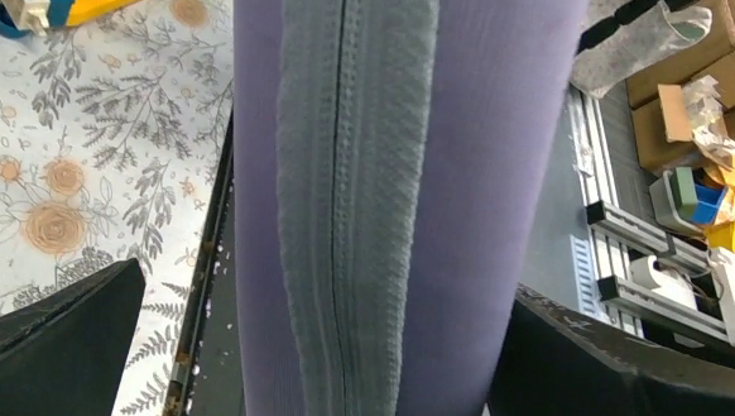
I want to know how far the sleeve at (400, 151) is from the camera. 2.6 inches
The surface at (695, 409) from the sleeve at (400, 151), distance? 1.8 inches
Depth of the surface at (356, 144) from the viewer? 2.6 inches
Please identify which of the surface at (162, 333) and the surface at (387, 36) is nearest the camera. the surface at (387, 36)
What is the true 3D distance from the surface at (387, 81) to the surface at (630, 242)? 33.3 inches
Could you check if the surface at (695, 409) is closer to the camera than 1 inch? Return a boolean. false
